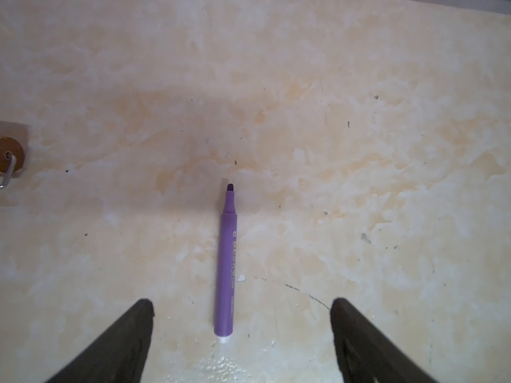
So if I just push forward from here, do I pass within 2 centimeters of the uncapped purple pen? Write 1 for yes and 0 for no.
0

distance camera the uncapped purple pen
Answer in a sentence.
Looking through the camera, the uncapped purple pen is about 18.3 centimeters away.

